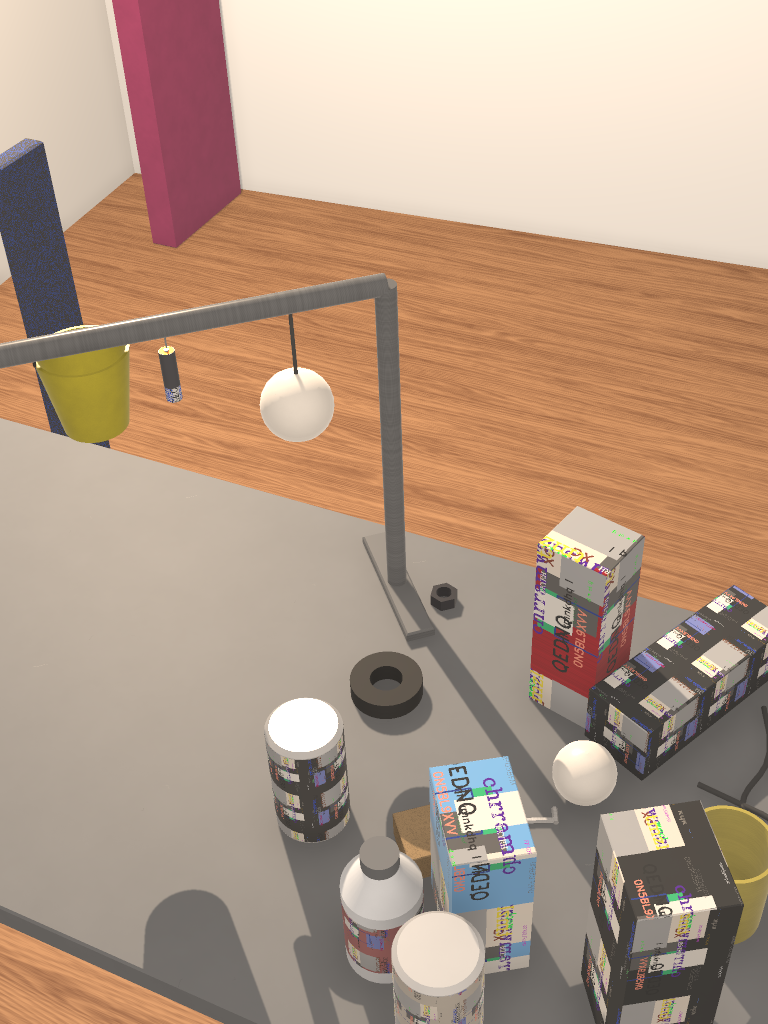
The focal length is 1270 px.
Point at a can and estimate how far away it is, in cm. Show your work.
Location: (308, 769)
Edge pixels: (270, 773), (346, 767)
Apparent size = √((346 − 270)² + (773 − 767)²) = 76 px
True size ≈ 6.3 cm
Depth = focal length × true size / apparent size = 1270 × 6.3 / 76 = 105.3 cm
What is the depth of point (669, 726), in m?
1.124
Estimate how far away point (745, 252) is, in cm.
356.2
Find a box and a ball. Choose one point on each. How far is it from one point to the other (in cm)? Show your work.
Box: at (681, 683), depth ≈ 114.5 cm
Ball: at (297, 405), depth ≈ 112.9 cm
Gap in the image plane ≈ 42.6 cm
Depth gap = 114.5 − 112.9 = 1.6 cm
Straight-line distance = √(gap in the image plane² + depth gap²) = √(42.6² + 1.6²) = 42.6 cm
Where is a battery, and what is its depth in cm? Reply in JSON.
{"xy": [170, 374], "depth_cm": 109.3}
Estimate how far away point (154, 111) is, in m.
3.507
